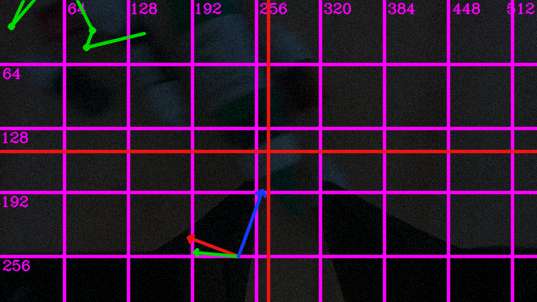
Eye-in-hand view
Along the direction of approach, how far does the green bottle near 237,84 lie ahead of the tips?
3 centimeters
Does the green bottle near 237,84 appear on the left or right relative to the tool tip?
left
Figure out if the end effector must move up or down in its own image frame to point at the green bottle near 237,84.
up
